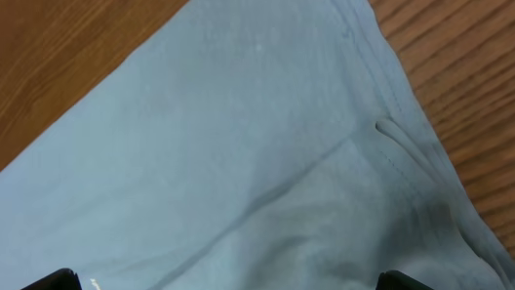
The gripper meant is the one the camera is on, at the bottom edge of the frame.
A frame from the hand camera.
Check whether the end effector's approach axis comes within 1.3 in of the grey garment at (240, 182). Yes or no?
yes

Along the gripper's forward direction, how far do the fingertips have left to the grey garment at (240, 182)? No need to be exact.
4 in

